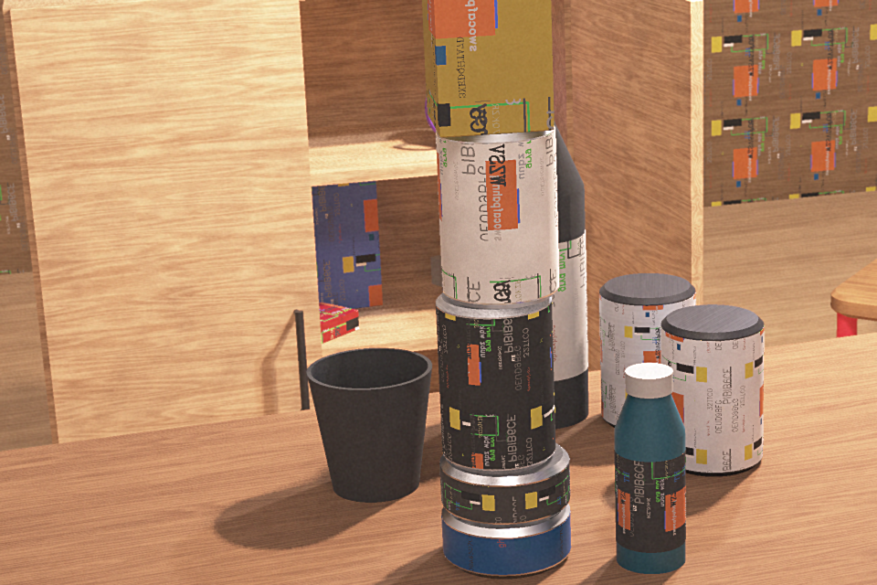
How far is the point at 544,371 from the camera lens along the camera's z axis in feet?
3.71

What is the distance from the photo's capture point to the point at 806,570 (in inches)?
45.15

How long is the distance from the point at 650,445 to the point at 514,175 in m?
0.19

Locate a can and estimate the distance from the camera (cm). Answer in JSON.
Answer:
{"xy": [717, 385], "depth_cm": 127.3}

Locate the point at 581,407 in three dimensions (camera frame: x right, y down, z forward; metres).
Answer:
(0.113, 0.090, 1.411)

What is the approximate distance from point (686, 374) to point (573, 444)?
13.0 centimetres

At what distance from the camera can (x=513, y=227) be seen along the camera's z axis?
3.575 feet

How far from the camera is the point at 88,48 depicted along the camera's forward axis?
210.6cm

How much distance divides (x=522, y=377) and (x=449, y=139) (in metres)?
0.16

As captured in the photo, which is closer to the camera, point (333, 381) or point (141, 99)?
point (333, 381)

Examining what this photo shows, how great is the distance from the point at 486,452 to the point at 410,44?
1424 mm

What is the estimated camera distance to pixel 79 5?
2.09 m

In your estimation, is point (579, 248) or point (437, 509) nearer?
point (437, 509)

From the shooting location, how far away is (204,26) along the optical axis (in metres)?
2.13

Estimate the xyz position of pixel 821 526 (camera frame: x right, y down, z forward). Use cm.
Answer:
(25.9, 15.8, 120.9)

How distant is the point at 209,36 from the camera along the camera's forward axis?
2.13 meters

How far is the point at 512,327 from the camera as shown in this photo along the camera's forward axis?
110.9cm

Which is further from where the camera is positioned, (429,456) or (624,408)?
(429,456)
